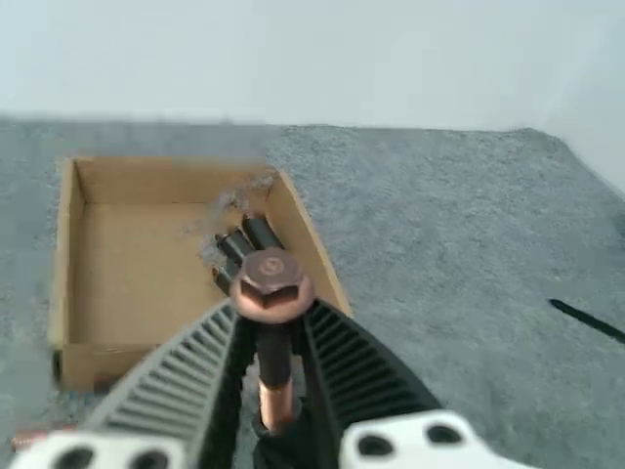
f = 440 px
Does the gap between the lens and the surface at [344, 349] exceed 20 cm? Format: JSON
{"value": false}
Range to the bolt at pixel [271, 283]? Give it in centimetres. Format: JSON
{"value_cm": 11}
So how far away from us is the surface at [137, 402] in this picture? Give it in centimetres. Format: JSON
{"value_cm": 8}
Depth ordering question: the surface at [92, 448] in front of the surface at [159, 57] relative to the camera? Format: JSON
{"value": true}
